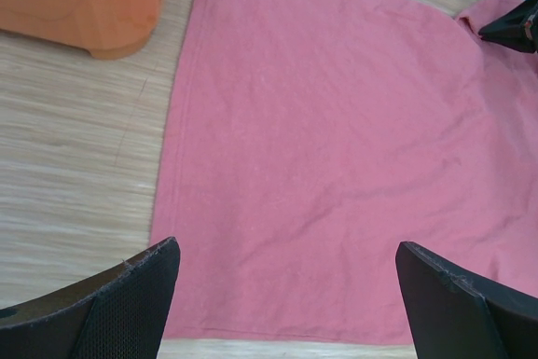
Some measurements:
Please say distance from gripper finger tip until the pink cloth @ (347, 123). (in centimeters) 33.4
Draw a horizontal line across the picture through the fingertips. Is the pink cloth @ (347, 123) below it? no
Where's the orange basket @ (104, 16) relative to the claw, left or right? left
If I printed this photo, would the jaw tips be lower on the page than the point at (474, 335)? no
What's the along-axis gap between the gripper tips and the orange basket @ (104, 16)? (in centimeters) 23.6
